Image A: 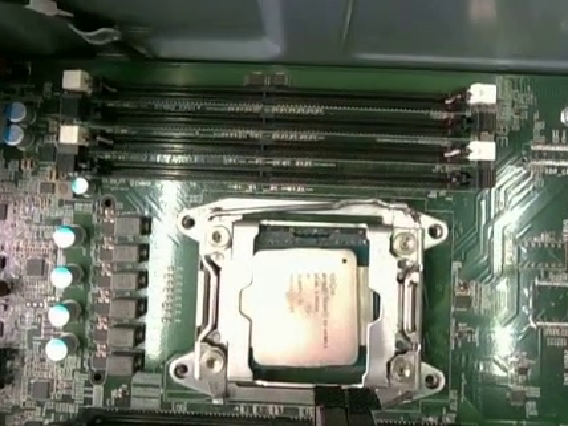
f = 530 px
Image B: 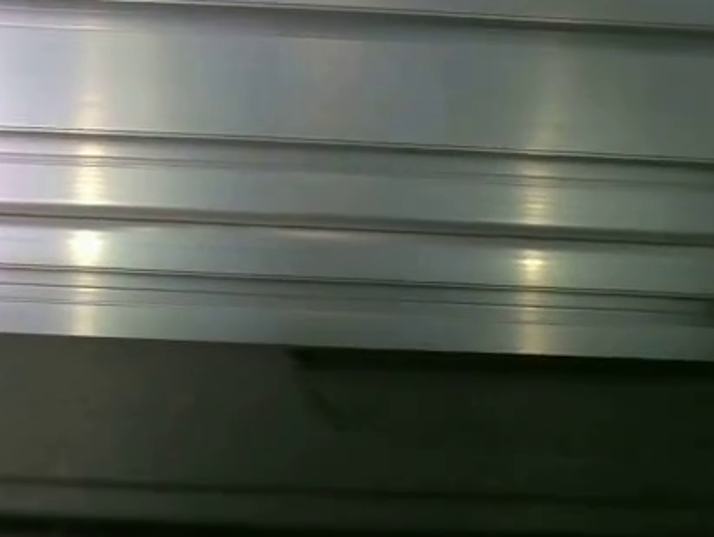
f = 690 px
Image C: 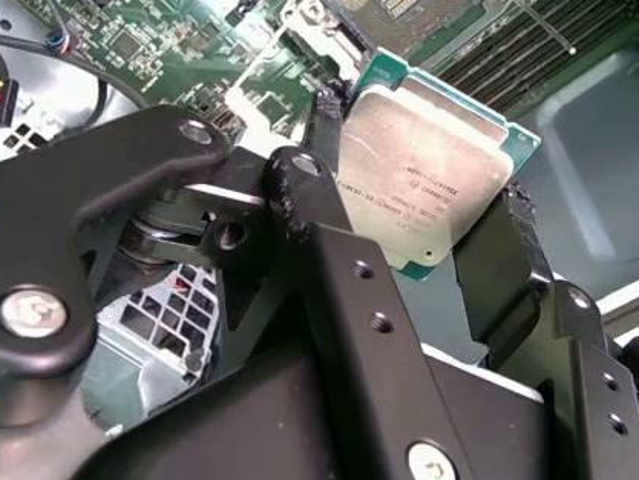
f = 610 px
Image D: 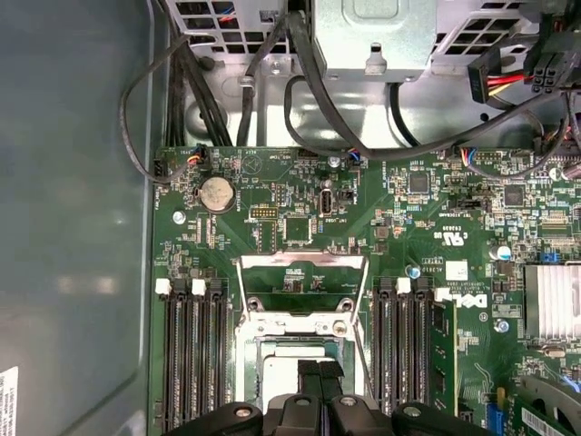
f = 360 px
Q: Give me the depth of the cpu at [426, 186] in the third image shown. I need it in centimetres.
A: 14.5
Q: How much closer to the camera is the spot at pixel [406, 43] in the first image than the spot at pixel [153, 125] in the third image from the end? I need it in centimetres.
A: 3.3
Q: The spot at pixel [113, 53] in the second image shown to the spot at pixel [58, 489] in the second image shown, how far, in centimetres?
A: 12.8
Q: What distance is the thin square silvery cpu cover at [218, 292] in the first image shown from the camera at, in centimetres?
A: 19.7
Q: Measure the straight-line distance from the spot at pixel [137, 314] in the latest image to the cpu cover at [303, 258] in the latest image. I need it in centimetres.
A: 10.1
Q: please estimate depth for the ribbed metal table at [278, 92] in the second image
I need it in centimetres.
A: 21.4
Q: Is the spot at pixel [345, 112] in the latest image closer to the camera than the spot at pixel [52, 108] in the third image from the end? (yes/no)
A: No
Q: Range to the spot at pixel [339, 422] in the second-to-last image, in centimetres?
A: 7.0
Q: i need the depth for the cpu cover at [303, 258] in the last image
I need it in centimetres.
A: 21.1
